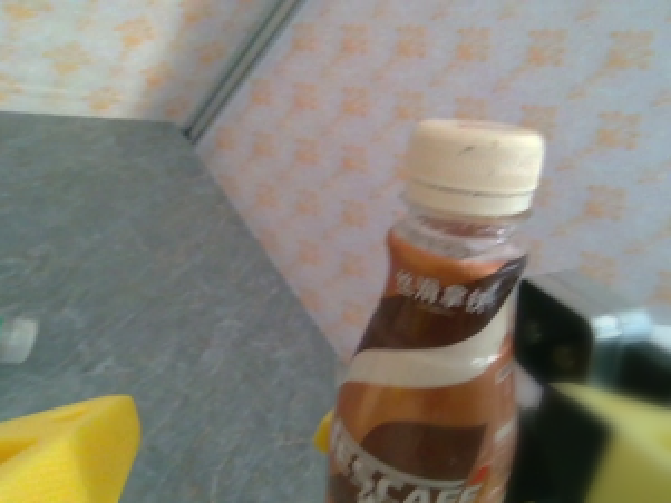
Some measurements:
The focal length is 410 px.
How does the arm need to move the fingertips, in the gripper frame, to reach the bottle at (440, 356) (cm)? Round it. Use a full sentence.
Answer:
The move that takes the tool tip to the bottle at (440, 356), in its own frame, is 3cm to the right, 0cm up and 1cm forward.
